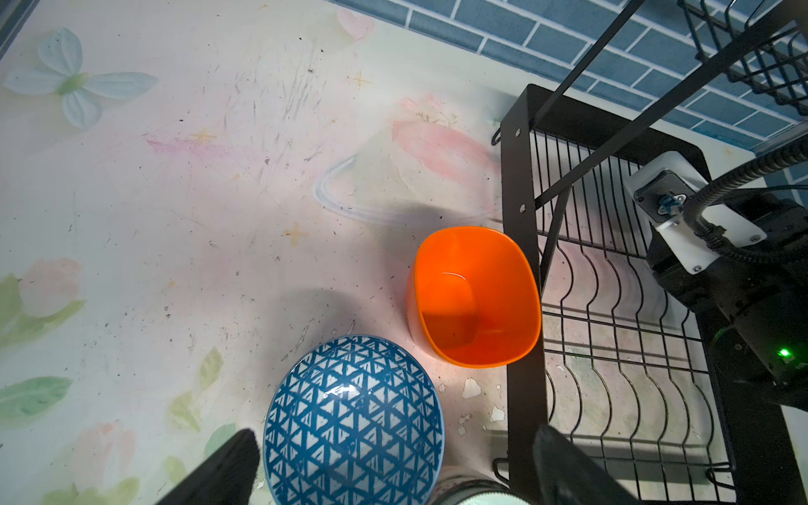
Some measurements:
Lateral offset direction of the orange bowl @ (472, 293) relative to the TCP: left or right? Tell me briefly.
Right!
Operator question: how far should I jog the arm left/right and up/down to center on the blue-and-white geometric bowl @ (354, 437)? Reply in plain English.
32 millimeters left and 124 millimeters down in the end effector's frame.
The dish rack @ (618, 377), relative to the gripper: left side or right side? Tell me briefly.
My answer: right.
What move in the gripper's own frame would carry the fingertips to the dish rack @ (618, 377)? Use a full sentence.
The gripper should go 258 millimeters right, 161 millimeters down and 175 millimeters forward.
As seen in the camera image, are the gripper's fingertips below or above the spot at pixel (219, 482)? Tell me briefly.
The gripper's fingertips appear above the spot at pixel (219, 482) in the camera image.
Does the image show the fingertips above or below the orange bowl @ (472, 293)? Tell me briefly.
In the image, the fingertips are below the orange bowl @ (472, 293).
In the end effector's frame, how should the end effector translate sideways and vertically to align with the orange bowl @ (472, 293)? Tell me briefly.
Move 88 millimeters right and 78 millimeters down.
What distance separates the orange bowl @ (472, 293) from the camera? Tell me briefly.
About 318 millimeters.
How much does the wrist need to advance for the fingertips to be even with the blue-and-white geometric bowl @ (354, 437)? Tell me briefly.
83 millimeters along the approach axis.
